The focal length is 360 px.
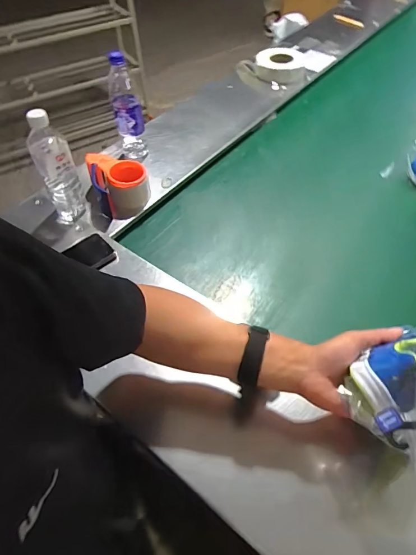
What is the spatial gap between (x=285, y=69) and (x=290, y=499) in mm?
1181

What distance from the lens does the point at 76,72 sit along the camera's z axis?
188.1cm

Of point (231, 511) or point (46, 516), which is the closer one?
point (231, 511)

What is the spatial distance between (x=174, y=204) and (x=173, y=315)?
1.383ft

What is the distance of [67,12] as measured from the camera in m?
1.687

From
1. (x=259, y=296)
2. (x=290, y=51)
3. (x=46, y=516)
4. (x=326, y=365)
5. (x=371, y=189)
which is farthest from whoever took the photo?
(x=290, y=51)

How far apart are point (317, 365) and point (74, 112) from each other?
2097 millimetres

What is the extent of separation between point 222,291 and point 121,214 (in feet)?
0.968

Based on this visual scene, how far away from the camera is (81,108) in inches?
79.61

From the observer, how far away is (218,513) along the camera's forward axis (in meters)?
0.440

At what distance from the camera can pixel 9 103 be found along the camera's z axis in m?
1.866

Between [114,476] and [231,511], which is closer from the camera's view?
[231,511]

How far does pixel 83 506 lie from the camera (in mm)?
533

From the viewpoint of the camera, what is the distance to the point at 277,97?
110.3cm

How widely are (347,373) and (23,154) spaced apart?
2.062m

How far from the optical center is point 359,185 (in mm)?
886

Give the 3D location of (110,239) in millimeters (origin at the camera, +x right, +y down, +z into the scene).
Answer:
(-200, -78, 738)

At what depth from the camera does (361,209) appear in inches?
33.79

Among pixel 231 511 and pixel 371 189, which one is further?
pixel 371 189

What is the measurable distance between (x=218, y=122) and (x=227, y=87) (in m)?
0.252

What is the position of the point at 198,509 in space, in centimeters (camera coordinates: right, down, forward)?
(-1.4, 33.1, 51.5)

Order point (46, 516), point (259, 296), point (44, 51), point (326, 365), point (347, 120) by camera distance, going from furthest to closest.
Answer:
point (44, 51)
point (347, 120)
point (259, 296)
point (46, 516)
point (326, 365)

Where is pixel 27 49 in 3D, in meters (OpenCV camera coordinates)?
(-0.868, -1.094, 1.737)
